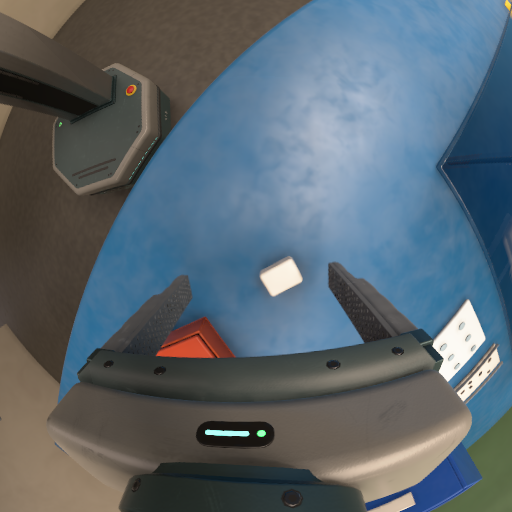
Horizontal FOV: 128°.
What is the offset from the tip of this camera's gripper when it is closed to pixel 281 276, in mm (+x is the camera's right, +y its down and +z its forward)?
(25, -2, 33)

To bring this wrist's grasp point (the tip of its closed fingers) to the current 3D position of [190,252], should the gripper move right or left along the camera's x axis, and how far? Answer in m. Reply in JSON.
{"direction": "left", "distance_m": 0.077}

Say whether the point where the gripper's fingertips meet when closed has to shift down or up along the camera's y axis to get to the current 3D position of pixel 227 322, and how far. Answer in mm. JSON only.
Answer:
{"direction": "down", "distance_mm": 60}

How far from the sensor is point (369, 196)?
9.11 inches

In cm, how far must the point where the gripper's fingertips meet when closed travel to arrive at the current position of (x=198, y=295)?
9.8

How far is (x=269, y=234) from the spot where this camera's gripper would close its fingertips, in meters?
0.062

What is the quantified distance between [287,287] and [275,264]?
28 mm

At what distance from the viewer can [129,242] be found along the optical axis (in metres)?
0.254

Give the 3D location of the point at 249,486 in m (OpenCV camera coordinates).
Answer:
(-0.001, 0.040, 0.025)

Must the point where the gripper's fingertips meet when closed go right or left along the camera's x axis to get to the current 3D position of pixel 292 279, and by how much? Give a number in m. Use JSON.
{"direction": "right", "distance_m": 0.037}

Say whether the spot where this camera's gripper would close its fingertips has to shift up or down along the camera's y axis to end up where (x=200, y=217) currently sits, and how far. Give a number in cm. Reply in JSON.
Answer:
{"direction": "up", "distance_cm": 6.5}

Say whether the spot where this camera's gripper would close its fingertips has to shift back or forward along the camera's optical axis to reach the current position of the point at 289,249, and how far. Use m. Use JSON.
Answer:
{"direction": "forward", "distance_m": 0.043}

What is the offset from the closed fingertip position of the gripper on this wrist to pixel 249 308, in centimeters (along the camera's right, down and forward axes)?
(-1.0, 4.0, 6.4)

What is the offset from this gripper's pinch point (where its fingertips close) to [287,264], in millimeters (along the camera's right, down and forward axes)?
(31, -14, 29)

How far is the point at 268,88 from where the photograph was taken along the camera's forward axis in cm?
20.4

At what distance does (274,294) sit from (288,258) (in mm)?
42

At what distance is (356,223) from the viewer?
240 millimetres

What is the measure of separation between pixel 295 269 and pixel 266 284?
0.114ft

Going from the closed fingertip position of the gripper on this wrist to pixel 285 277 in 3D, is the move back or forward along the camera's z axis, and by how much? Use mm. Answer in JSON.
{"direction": "forward", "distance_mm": 33}

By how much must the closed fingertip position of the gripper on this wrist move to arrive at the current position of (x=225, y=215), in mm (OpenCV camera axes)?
(-35, -67, 36)
